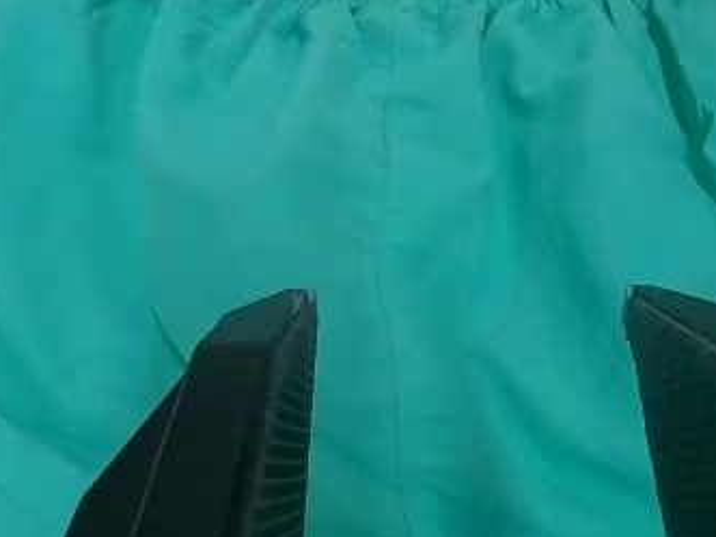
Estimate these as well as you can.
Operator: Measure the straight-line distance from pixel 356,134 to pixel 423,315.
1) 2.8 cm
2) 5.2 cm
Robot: 2) 5.2 cm
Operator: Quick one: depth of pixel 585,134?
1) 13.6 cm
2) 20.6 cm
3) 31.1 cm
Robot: 2) 20.6 cm
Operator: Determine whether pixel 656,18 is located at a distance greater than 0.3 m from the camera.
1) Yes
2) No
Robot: 2) No
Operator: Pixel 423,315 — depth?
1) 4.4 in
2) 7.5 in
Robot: 2) 7.5 in
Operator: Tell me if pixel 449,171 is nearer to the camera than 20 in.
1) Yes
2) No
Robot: 1) Yes
